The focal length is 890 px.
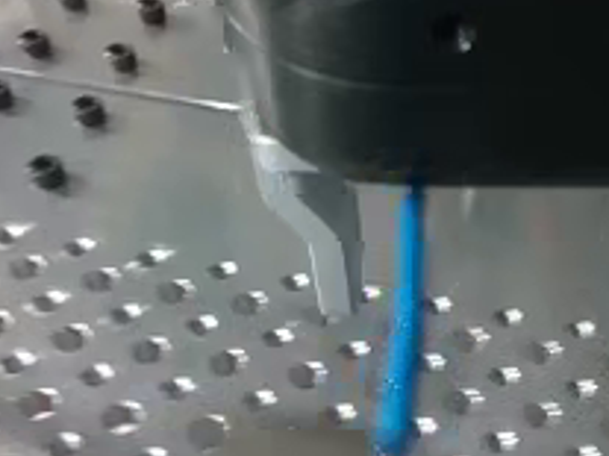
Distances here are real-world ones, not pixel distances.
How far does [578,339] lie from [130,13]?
0.205 m

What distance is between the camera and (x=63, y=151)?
28.8 cm

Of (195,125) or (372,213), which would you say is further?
(195,125)

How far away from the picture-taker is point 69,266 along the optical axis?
25.4 cm

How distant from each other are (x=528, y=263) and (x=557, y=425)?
0.055 meters

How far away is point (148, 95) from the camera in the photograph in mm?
308

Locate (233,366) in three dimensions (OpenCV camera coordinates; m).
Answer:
(-0.018, 0.035, 0.230)

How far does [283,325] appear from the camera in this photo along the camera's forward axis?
0.239 metres

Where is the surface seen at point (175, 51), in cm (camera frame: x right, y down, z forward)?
(-4.5, -6.2, 32.5)

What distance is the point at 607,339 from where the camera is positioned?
0.769 ft

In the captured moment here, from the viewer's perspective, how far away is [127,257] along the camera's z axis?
257 millimetres

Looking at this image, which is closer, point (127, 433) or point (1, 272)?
point (127, 433)

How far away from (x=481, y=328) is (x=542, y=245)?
39 mm

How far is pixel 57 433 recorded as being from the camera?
217 mm

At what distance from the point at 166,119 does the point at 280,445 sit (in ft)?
0.418

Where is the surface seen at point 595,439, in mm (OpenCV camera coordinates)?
(71, 52, 213)

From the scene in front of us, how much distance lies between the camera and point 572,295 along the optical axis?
0.246 metres

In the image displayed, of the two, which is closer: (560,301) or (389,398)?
(389,398)

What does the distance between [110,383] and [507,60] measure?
170mm

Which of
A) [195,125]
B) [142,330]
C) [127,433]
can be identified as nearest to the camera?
[127,433]

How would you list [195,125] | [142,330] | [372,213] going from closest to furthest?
[142,330] → [372,213] → [195,125]

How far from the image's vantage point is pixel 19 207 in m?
0.270

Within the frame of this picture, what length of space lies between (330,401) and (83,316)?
0.226ft
